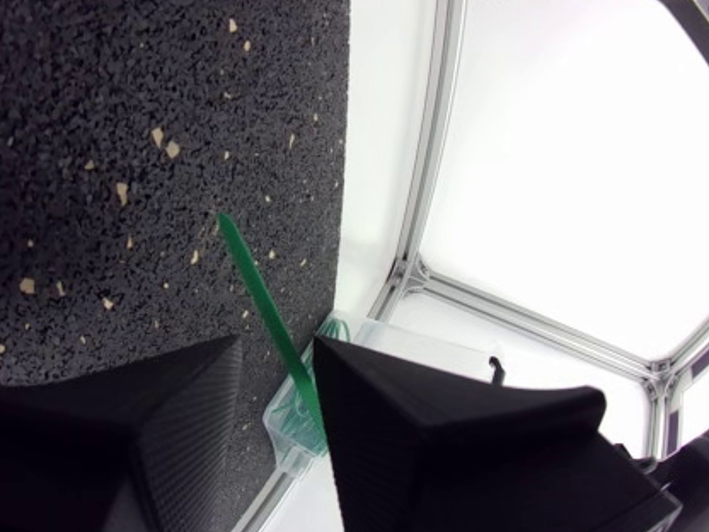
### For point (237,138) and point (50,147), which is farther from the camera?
point (237,138)

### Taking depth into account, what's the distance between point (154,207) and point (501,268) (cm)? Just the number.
76.0

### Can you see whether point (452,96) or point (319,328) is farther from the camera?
point (452,96)

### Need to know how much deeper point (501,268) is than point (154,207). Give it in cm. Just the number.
66.1

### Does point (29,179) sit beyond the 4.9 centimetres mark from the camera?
yes

